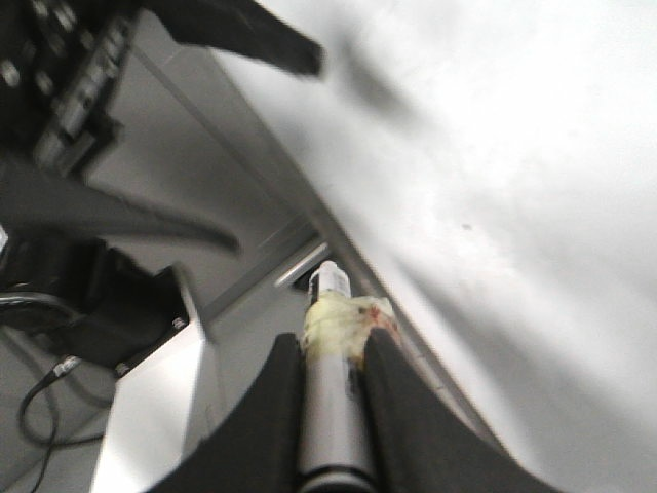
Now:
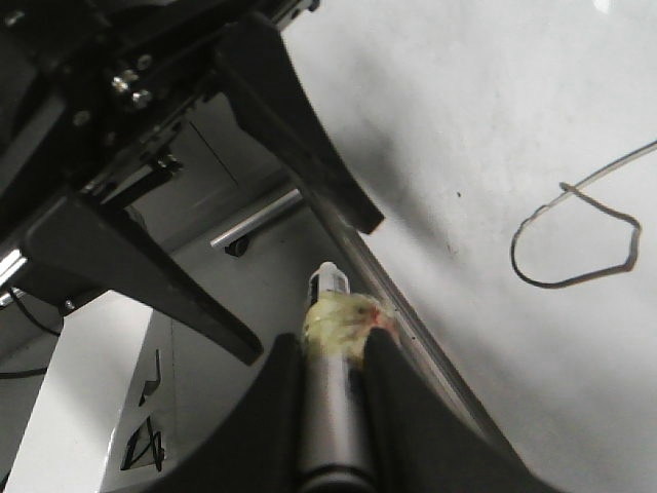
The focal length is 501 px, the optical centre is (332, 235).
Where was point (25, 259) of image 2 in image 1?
moved
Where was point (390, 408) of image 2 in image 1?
on the gripper
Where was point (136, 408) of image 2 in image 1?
hidden
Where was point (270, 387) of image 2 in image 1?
on the gripper
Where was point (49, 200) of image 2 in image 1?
moved
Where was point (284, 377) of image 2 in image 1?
on the gripper
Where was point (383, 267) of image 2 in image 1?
[404, 310]
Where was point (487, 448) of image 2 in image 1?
on the gripper
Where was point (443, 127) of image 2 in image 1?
[442, 156]
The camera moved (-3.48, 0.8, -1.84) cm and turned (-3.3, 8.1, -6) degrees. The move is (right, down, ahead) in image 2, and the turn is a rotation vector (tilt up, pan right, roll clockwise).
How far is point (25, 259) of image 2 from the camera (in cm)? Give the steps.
Match in image 1: it moved, so can't triangulate
Depth by eye ≈ 15.5 cm
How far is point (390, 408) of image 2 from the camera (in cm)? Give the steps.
Match in image 1: it moves with the camera, so can't triangulate
Depth by eye ≈ 8.2 cm
